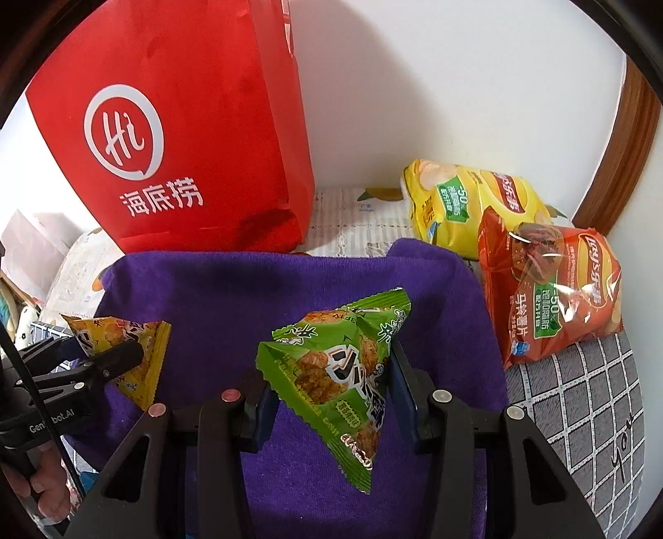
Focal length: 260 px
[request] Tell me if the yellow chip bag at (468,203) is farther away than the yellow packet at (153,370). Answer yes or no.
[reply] yes
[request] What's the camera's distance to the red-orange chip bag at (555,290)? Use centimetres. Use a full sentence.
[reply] Relative to the camera, the red-orange chip bag at (555,290) sits at a depth of 13.7 centimetres.
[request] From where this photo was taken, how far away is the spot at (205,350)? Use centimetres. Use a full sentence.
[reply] From where the picture was taken, the spot at (205,350) is about 17.6 centimetres away.
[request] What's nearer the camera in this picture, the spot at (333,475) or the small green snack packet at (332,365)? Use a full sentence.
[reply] Checking the spot at (333,475) against the small green snack packet at (332,365), the one with less depth is the small green snack packet at (332,365).
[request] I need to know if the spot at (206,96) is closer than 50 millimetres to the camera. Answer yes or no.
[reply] no
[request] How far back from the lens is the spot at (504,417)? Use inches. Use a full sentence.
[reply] The spot at (504,417) has a depth from the camera of 2.4 inches.
